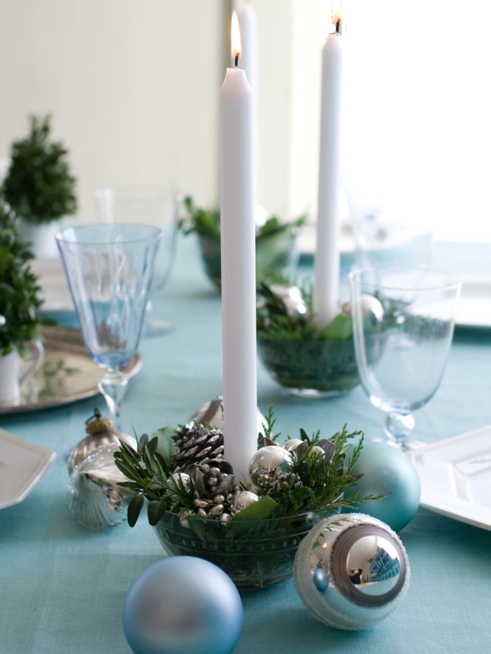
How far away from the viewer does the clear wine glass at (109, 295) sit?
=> 93.1 centimetres
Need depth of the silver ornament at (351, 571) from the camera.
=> 65.6 centimetres
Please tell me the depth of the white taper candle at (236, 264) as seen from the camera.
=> 70.3 centimetres
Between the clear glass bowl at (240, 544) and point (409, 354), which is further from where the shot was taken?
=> Point (409, 354)
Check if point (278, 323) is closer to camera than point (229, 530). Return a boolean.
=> False
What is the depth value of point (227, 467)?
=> 72.7 centimetres
